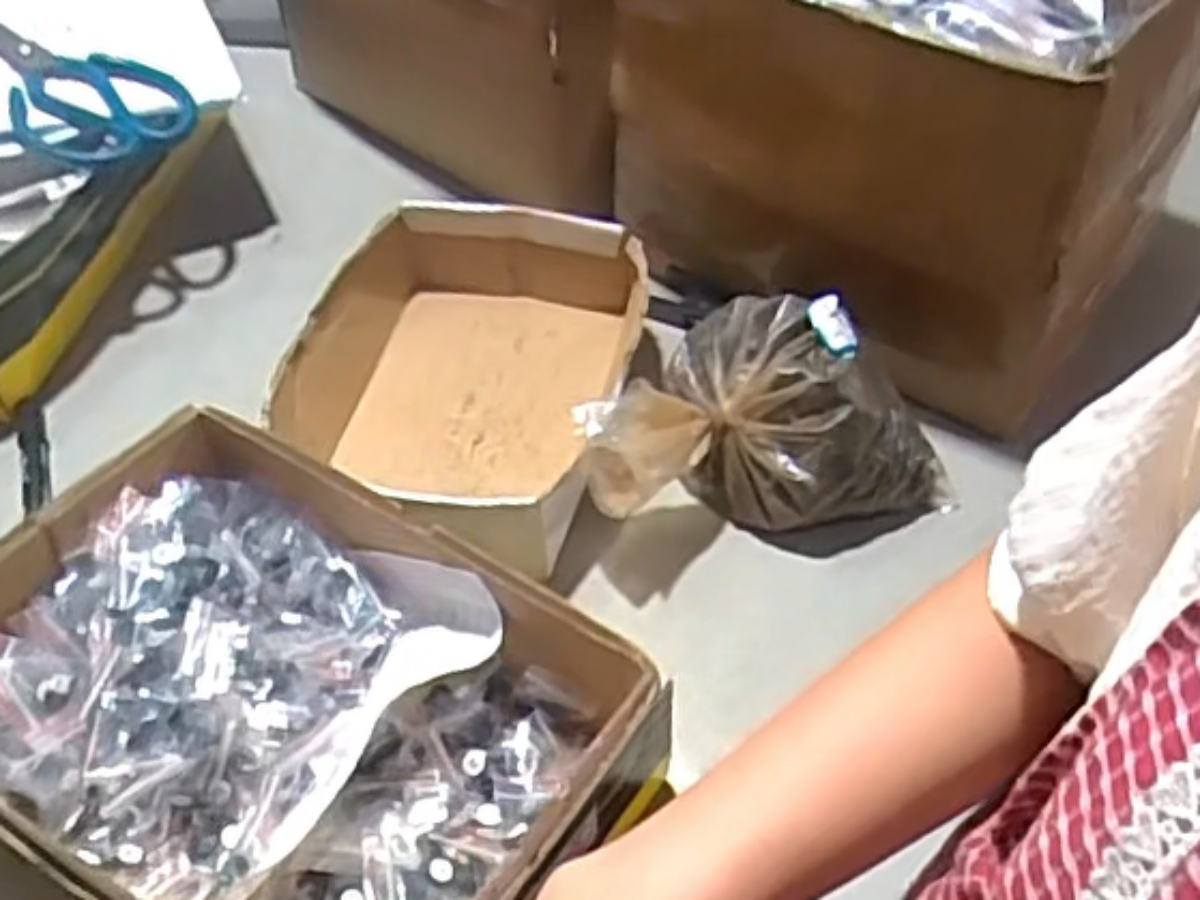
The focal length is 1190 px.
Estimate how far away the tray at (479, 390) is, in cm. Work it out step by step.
Endpoints: (545, 210), (419, 521)
True size ≈ 20.3 cm
Size in pixels = √((545 − 419)² + (521 − 210)²) = 336 px
Distance = focal length × true size / size in pixels = 1190 × 20.3 / 336 = 71.9 cm
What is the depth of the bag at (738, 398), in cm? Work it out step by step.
Endpoints: (588, 490), (932, 444)
True size ≈ 20.1 cm
Size in pixels = √((932 − 588)² + (490 − 444)²) = 347 px
Distance = focal length × true size / size in pixels = 1190 × 20.1 / 347 = 68.9 cm
